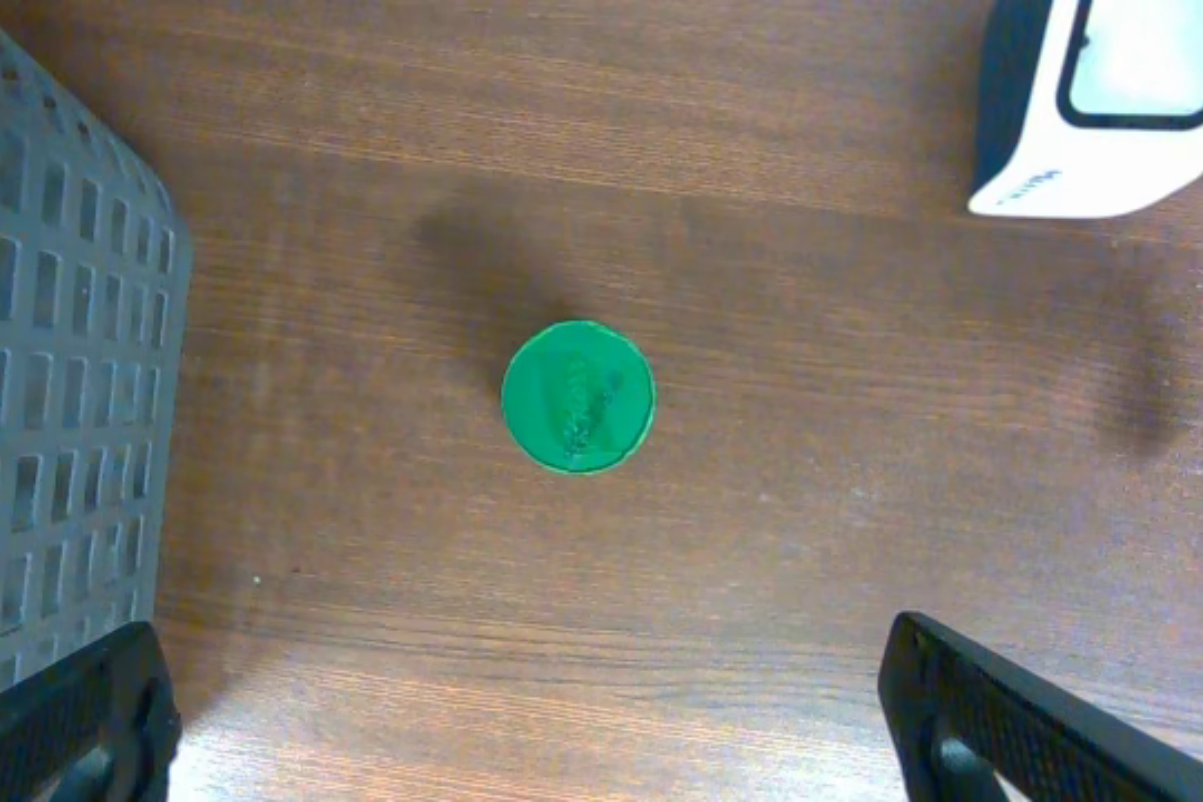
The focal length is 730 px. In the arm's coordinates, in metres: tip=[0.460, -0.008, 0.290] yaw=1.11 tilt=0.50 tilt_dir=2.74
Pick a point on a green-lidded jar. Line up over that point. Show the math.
Green-lidded jar: at (580, 388)
Spot straight below the gripper: (544, 491)
Error right in the picture ≈ 0.015 m
Error up in the picture ≈ 0.050 m
Picture right, in the arm's axes = (cos(yaw), sin(yaw)) = (cos(1.11), sin(1.11)) = (0.445, 0.896)
Picture up, in the arm's axes = (-sin(yaw), cos(yaw)) = (-0.896, 0.445)
Move = error right * picture right + error up * picture up = 0.015 * (0.445, 0.896) + 0.050 * (-0.896, 0.445) = (-0.038, 0.036) m
Target = tip + move = (0.460, -0.008) + (-0.038, 0.036) = (0.422, 0.028) m
Length of the move = sqrt((-0.038)^2 + 0.036^2) = 0.052 m
Lined up before moving (within 0.02 m)? 0.052 >= 0.02, so no
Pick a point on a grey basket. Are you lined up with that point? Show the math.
Grey basket: at (5, 248)
Spot straight below the gripper: (544, 491)
Error right in the picture ≈ -0.180 m
Error up in the picture ≈ 0.090 m
Picture right, in the arm's axes = (cos(yaw), sin(yaw)) = (cos(1.11), sin(1.11)) = (0.445, 0.896)
Picture up, in the arm's axes = (-sin(yaw), cos(yaw)) = (-0.896, 0.445)
Move = error right * picture right + error up * picture up = -0.180 * (0.445, 0.896) + 0.090 * (-0.896, 0.445) = (-0.161, -0.121) m
Target = tip + move = (0.460, -0.008) + (-0.161, -0.121) = (0.299, -0.129) m
Length of the move = sqrt((-0.161)^2 + (-0.121)^2) = 0.201 m
Lined up (within 0.02 m)? 0.201 >= 0.02, so no
